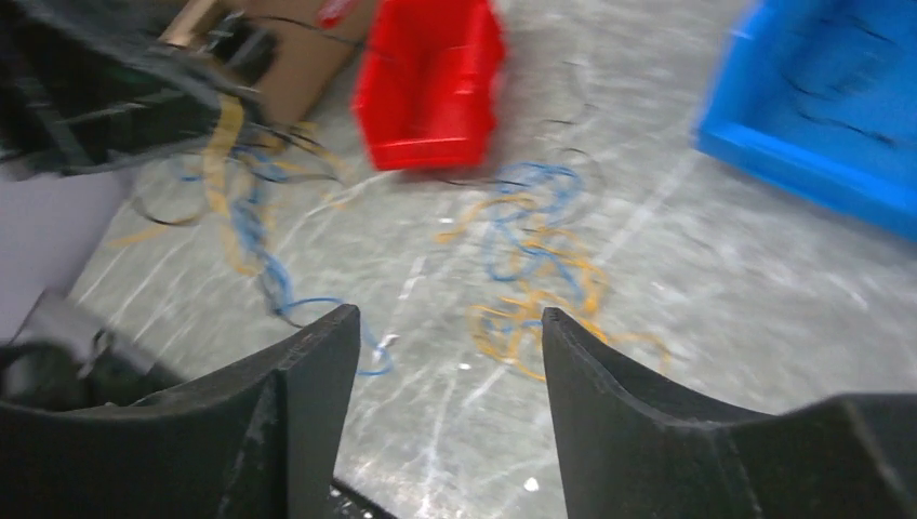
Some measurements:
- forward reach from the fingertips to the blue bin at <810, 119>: 23.7 centimeters
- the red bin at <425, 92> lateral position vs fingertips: 4.2 centimeters left
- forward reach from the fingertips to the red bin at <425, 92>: 39.7 centimeters
